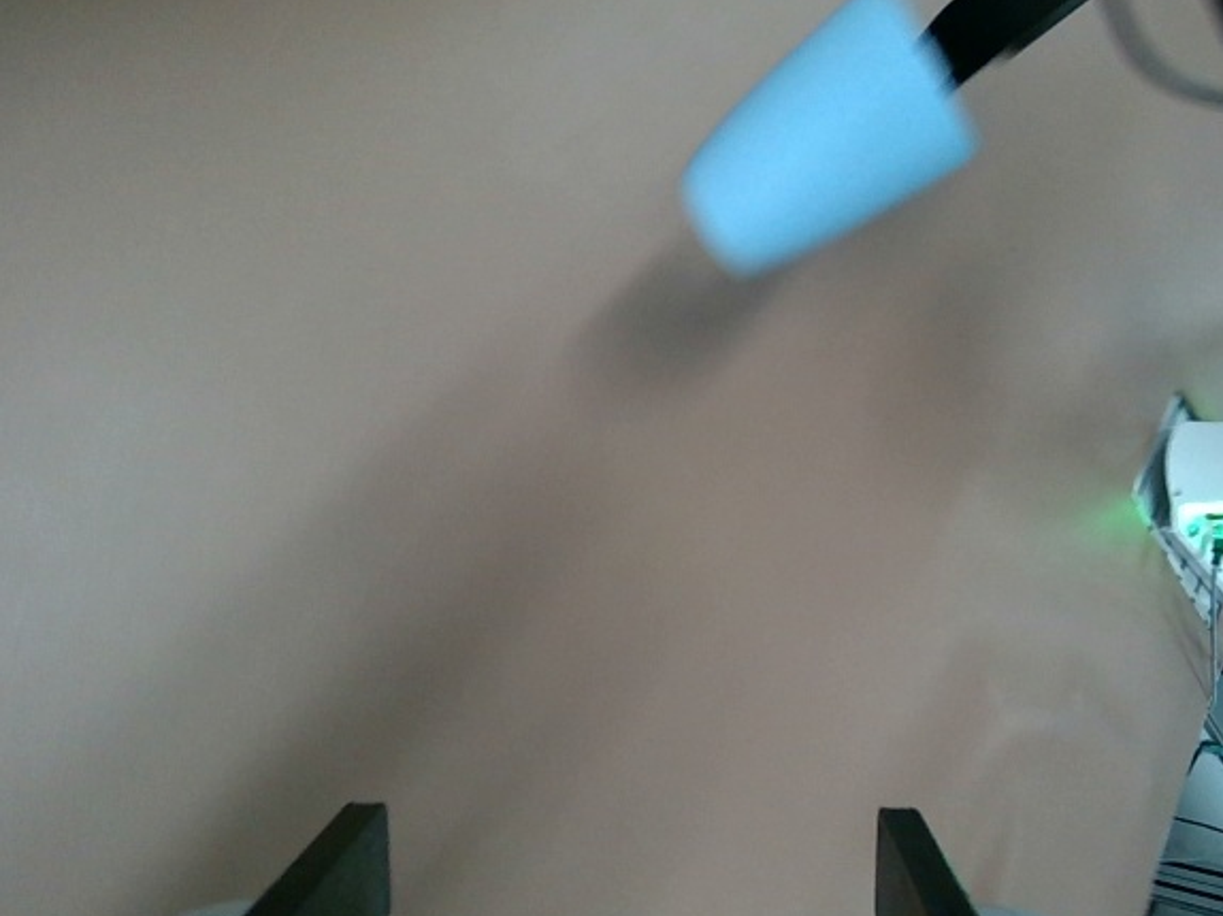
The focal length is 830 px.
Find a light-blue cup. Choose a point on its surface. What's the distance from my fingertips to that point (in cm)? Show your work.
Where the fingertips would meet: pixel (636, 822), depth ≈ 16.4 cm
Light-blue cup: pixel (855, 122), depth ≈ 36.1 cm
Forward = object depth − fingertip depth = 36.1 − 16.4 = 19.7 cm
Right of the fingertips ≈ 8.4 cm
Down from the fingertips ≈ -23.2 cm
Distance = √(forward² + right² + down²) = √(19.7² + 8.4² + (-23.2)²) = 31.6 cm
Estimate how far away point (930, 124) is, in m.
0.352
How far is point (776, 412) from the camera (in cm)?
63.7
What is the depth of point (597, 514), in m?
0.539
